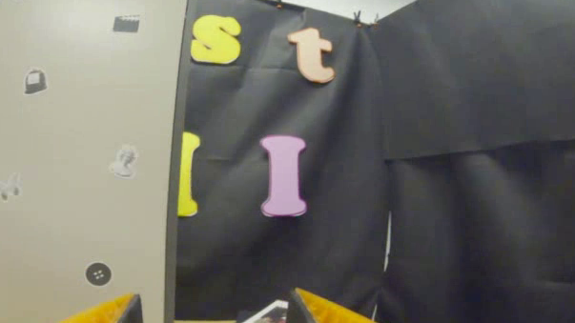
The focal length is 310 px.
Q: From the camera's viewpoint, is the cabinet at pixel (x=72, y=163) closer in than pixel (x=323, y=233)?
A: Yes
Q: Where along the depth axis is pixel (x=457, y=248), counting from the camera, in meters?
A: Pixel (x=457, y=248) sits about 0.818 m away.
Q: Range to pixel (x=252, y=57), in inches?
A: About 41.4 in from the camera.
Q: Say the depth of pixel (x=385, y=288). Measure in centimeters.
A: Around 99.9 cm.
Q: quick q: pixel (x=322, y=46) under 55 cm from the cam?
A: No
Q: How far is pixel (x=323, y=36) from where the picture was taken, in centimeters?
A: Estimated at 116.5 cm.
